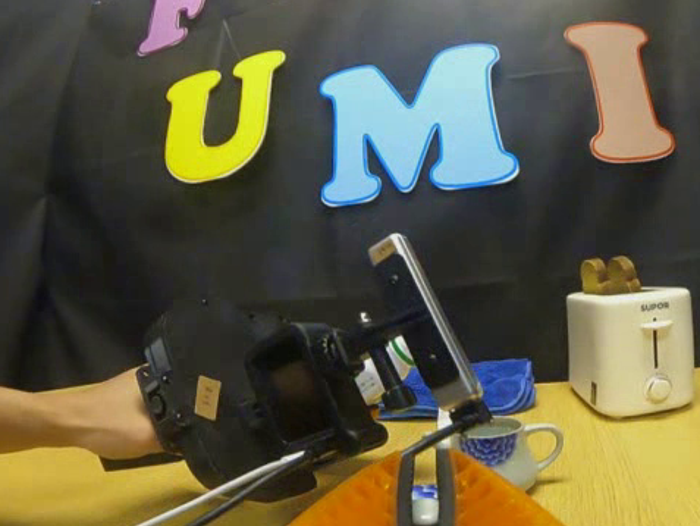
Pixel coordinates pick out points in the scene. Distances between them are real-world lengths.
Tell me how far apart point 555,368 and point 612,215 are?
30.8 centimetres

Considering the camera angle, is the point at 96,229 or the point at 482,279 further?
the point at 96,229

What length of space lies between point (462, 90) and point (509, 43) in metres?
0.152

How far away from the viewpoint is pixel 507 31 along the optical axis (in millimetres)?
757

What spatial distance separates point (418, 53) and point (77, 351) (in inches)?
41.61

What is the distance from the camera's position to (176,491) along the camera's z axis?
36.9 centimetres

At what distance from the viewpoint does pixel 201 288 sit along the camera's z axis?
91.4 cm

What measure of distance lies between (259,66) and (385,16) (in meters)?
0.296

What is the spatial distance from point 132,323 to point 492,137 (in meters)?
0.850

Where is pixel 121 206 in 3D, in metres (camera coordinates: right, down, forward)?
(-0.531, -0.142, 0.977)

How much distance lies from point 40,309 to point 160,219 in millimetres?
433

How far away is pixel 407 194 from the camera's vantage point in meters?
0.792

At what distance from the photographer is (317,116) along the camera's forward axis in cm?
86.4

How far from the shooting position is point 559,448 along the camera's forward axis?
13.04 inches

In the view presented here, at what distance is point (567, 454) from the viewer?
38.7 centimetres

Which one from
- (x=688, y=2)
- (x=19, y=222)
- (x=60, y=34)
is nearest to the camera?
(x=688, y=2)

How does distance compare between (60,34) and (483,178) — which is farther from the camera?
(60,34)

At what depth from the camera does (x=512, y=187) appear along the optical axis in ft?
2.407

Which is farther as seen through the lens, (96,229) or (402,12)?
(96,229)

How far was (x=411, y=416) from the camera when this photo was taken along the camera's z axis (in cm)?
58.2

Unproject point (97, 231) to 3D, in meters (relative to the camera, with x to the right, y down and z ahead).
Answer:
(-0.604, -0.080, 0.993)

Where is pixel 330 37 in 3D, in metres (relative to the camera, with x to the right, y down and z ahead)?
(-0.054, -0.540, 0.887)

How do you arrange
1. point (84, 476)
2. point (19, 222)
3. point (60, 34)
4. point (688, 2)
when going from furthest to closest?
point (60, 34) > point (19, 222) > point (688, 2) > point (84, 476)
